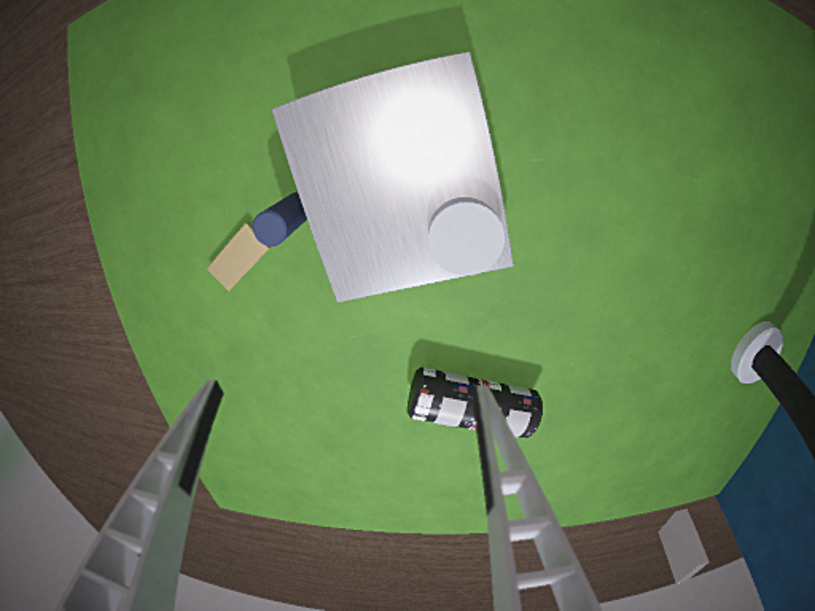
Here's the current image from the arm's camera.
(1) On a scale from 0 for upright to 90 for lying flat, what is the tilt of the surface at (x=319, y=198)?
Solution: 90°
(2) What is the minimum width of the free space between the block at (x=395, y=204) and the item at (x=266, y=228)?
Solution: 0.012m
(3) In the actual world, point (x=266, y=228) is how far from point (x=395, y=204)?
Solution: 0.094m
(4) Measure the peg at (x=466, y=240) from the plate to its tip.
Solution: 0.018m
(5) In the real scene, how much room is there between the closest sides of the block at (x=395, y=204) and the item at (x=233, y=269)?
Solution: 0.063m
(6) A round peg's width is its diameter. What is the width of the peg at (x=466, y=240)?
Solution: 0.051m
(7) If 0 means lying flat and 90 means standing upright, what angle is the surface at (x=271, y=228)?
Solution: 0°
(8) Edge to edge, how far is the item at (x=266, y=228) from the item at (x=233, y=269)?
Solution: 0.032m
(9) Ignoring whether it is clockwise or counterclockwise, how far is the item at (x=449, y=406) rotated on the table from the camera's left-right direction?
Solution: 13°
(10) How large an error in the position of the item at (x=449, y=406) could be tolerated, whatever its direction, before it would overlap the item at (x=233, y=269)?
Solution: 0.183m
